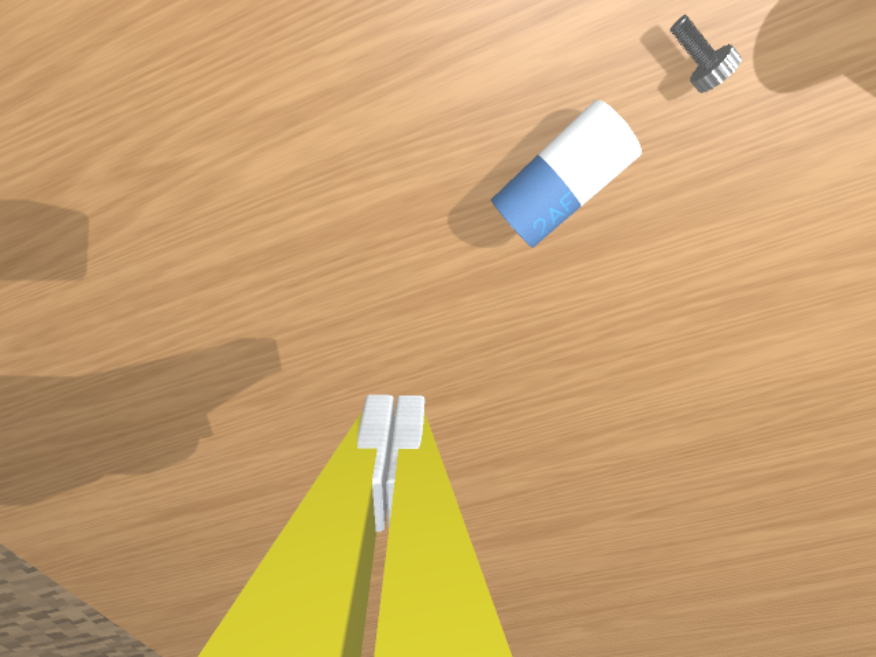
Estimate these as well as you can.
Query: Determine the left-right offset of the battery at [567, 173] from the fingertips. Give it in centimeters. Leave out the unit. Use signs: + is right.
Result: +5.9
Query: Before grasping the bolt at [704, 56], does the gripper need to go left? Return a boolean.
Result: false
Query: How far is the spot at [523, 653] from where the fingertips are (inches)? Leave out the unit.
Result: 14.6
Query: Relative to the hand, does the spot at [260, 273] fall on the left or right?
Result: left
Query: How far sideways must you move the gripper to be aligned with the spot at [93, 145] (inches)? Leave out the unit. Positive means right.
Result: -4.9
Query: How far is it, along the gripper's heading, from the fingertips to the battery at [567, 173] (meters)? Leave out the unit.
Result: 0.058
